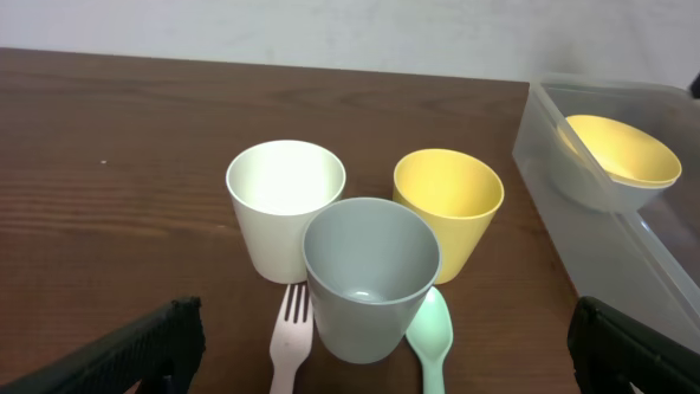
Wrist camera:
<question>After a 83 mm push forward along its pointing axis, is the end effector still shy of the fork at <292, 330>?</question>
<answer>Yep</answer>
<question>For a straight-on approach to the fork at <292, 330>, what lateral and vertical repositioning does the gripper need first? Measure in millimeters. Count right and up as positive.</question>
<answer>-58, -126</answer>
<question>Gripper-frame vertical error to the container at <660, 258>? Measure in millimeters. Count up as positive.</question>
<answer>-60</answer>
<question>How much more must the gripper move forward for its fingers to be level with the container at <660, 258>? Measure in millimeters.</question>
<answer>103</answer>
